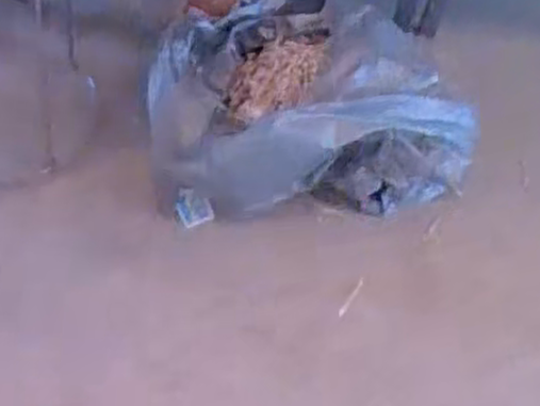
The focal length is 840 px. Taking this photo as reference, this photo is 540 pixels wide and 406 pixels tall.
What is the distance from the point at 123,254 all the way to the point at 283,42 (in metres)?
0.431

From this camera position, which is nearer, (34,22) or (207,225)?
(207,225)

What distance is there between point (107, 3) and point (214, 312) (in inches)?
25.86

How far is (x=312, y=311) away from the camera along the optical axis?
3.849 ft

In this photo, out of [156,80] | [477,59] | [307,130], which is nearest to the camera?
[307,130]

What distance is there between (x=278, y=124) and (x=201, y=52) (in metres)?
0.257

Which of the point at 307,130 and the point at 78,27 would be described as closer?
the point at 307,130

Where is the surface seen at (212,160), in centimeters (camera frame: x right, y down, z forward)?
(-8.4, -6.2, 122.1)

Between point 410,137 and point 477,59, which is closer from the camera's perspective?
point 410,137

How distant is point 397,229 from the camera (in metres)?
1.238

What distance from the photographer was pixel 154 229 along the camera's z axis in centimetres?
125.2

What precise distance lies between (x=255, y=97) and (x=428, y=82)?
0.900 feet

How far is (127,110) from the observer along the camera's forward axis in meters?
1.310

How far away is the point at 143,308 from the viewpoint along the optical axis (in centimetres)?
122.2

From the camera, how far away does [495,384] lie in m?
1.136

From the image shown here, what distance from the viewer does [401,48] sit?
1.532 metres

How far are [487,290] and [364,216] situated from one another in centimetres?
20.0

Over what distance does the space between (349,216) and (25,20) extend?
76.9 cm

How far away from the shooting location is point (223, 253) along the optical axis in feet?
3.993

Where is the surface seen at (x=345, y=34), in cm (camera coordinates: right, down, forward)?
(13.7, -30.6, 152.1)

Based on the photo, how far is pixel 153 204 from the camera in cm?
126.2

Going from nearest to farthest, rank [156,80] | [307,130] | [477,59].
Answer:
[307,130], [156,80], [477,59]

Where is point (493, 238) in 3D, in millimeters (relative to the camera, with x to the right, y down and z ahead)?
(329, 51, 1260)
